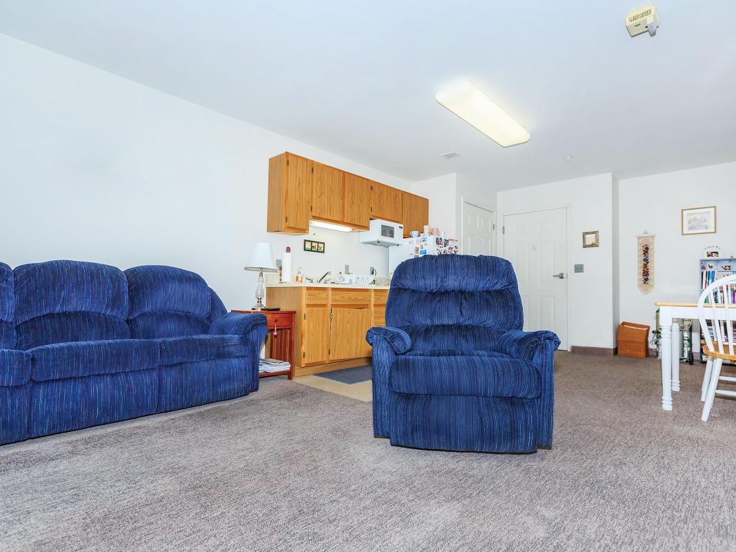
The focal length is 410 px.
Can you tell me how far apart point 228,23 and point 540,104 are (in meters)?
2.64

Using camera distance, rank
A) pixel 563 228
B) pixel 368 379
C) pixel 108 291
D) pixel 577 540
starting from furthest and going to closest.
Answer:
pixel 563 228, pixel 368 379, pixel 108 291, pixel 577 540

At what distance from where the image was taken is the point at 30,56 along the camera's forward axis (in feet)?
9.69

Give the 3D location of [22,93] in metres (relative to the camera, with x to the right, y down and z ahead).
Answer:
(-2.41, -1.27, 2.92)

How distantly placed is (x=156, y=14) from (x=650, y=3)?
2966 mm

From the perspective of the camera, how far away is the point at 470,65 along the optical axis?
3.01 metres

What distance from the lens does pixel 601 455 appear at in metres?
1.92

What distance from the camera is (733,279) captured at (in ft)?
7.94

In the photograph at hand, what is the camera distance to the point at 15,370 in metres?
2.08

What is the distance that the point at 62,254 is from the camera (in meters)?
3.05

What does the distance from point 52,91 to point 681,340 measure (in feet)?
22.6

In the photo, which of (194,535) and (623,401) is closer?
(194,535)

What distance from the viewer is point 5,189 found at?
284cm

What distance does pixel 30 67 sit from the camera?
2.95 metres

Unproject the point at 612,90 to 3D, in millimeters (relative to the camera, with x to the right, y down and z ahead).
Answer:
(2028, -1536, 3297)

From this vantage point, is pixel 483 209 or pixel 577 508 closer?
pixel 577 508

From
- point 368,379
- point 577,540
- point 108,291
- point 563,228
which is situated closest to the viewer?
point 577,540

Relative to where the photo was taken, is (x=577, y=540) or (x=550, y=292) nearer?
(x=577, y=540)

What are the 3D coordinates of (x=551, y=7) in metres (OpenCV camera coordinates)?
(1.09, -1.60, 2.38)

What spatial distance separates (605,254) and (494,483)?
4844mm

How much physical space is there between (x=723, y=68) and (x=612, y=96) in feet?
2.36

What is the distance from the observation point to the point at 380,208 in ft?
17.0

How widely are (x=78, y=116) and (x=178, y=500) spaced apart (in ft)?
9.81
